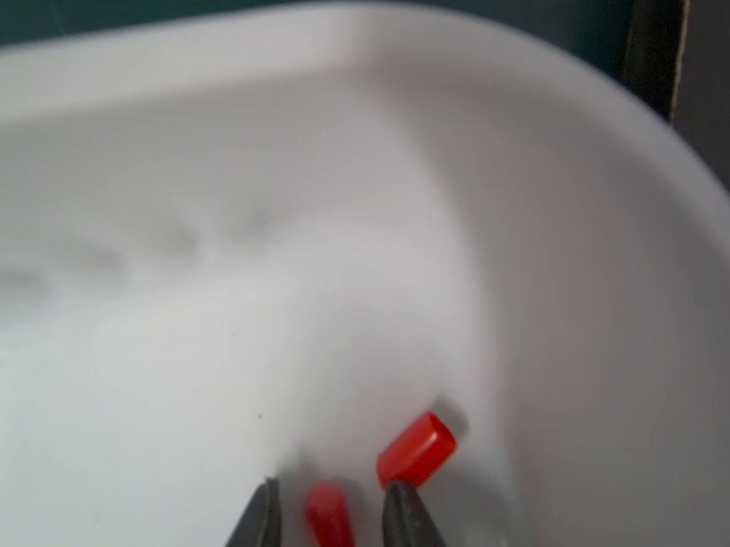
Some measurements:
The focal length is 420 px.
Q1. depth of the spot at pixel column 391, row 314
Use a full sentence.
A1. Seen from the camera, the spot at pixel column 391, row 314 lies at a depth of 10.5 cm.

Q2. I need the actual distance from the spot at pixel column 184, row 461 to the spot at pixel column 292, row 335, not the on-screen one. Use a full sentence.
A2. As the crow flies, the spot at pixel column 184, row 461 to the spot at pixel column 292, row 335 is 3.8 cm.

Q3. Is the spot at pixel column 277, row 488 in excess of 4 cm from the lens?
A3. Yep

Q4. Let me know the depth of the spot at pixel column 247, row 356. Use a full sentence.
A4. The camera sees the spot at pixel column 247, row 356 at a depth of 10.0 cm.

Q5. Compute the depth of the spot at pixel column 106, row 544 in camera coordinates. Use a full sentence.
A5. The estimated depth of the spot at pixel column 106, row 544 from the camera is 9.0 cm.

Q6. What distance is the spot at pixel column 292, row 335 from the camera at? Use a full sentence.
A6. From where the picture was taken, the spot at pixel column 292, row 335 is about 10.3 cm away.

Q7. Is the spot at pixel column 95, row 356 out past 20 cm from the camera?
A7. Nope

